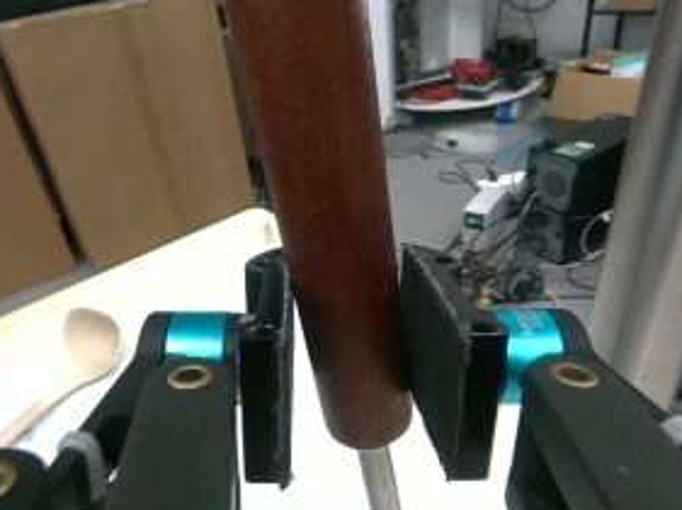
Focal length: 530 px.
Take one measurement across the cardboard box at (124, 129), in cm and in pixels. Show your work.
Actual size ~ 74.5 cm
Endpoints: (42, 148), (233, 105)
Size in the image = sqrt((233 - 42)**2 + (148 - 105)**2) = 196 px
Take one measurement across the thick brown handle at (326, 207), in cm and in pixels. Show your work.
Actual size ~ 1.9 cm
Endpoints: (277, 219), (386, 194)
Size in the image = sqrt((386 - 277)**2 + (219 - 194)**2) = 112 px
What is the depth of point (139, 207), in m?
2.05
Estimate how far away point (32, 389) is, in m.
0.55
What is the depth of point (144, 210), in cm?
206.9
